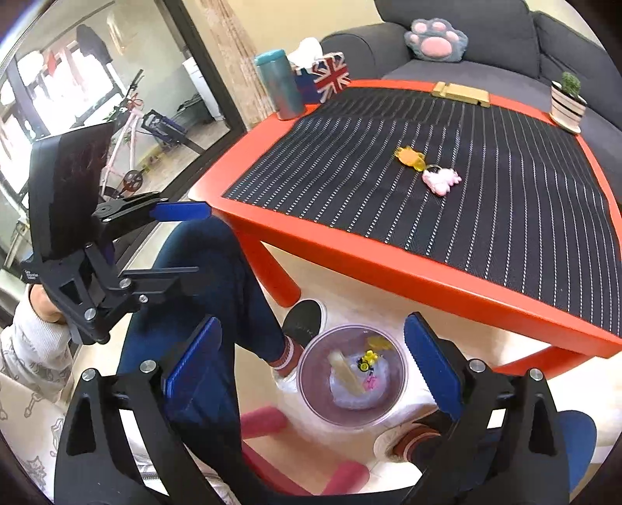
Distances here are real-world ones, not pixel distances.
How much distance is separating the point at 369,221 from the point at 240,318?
24.3 cm

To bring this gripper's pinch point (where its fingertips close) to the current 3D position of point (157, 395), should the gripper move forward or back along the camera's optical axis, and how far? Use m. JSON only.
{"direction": "back", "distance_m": 0.073}

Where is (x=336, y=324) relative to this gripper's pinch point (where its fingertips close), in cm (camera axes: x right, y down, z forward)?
(7.2, 17.3, 53.8)

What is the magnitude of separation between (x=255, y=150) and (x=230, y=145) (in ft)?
4.391

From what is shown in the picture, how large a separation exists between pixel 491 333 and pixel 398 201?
1.810 feet

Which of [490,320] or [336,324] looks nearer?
[490,320]

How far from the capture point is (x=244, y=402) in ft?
1.962

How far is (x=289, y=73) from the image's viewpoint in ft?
1.252

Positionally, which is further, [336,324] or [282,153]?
[336,324]

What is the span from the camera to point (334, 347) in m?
0.513

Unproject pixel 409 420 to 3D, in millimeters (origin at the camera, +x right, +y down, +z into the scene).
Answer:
(251, 426, 455)

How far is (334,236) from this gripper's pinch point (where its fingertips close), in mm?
122

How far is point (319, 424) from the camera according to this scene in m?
0.510

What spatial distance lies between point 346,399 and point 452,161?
544 millimetres

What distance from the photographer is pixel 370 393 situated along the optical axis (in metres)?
0.491

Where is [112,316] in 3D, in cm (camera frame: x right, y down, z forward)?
(-10.2, 3.3, 8.8)

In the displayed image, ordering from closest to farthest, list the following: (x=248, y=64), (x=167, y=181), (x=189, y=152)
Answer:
(x=248, y=64), (x=167, y=181), (x=189, y=152)

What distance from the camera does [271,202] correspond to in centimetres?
30.0

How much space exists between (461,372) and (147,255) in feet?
4.863

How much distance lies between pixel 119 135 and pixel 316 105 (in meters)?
1.595

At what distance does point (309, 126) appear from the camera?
15.69 inches

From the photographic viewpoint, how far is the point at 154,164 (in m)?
2.136

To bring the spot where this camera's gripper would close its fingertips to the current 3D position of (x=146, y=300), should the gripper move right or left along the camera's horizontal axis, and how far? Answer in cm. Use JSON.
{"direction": "left", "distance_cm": 9.0}

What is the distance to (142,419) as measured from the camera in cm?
4.2

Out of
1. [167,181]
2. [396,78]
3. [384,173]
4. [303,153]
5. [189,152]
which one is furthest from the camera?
[189,152]

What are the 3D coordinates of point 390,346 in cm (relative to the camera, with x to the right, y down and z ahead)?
(16.1, 19.1, 43.7)

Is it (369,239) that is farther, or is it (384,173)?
(384,173)
